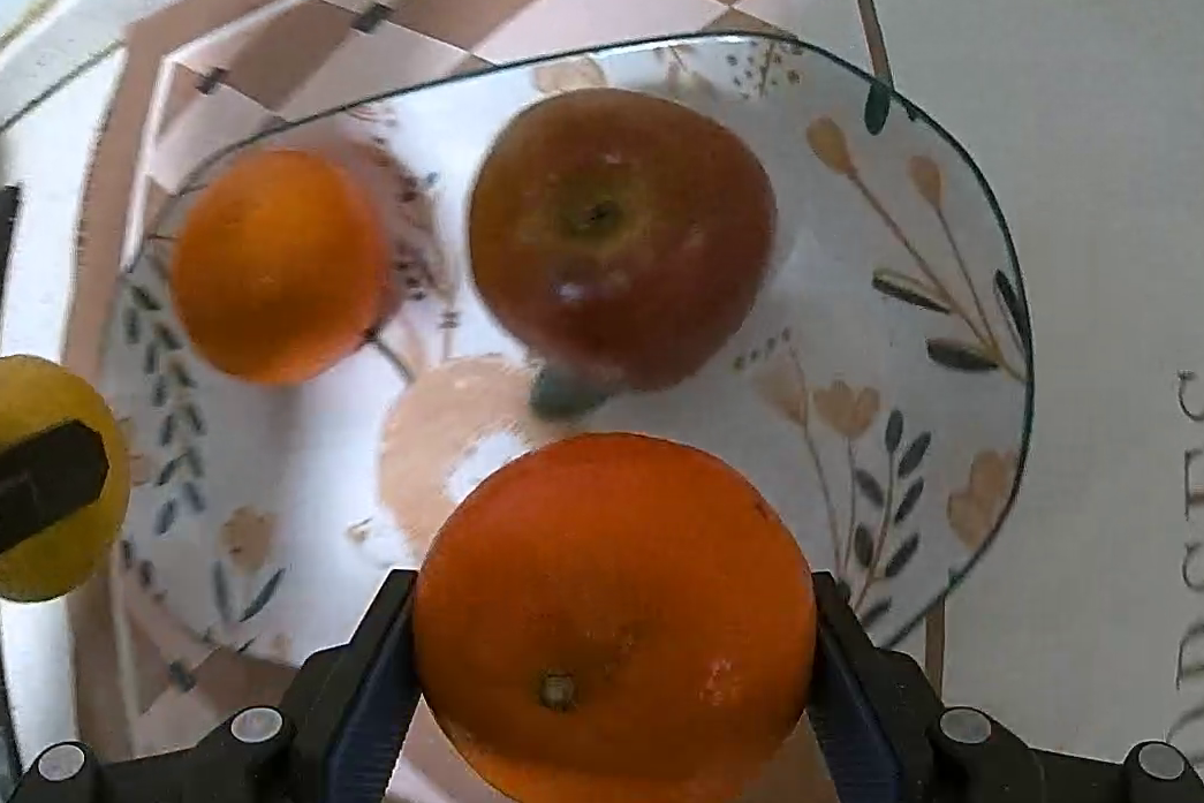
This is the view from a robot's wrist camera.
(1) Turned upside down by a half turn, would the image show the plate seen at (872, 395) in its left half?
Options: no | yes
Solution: yes
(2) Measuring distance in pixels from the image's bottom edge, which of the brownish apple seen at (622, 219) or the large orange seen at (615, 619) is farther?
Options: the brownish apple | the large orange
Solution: the brownish apple
